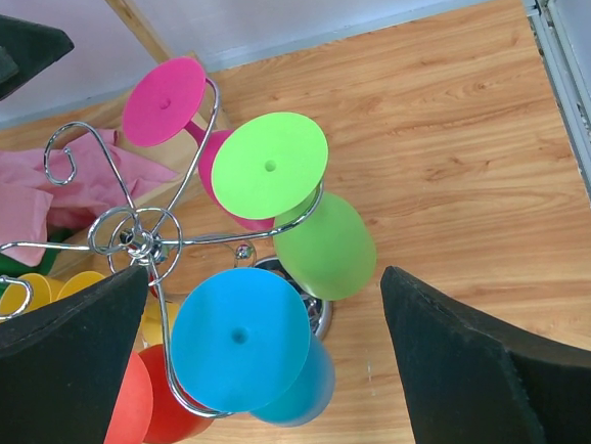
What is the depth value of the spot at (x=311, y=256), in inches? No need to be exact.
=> About 12 inches.
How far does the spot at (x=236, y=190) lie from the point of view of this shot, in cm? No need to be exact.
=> About 24 centimetres.
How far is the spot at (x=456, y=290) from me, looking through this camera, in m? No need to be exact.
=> About 0.51 metres.
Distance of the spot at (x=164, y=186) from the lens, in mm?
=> About 614 millimetres.
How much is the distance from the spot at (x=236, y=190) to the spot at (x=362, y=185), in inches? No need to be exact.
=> About 15 inches.
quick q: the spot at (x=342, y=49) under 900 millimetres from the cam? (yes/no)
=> Yes.
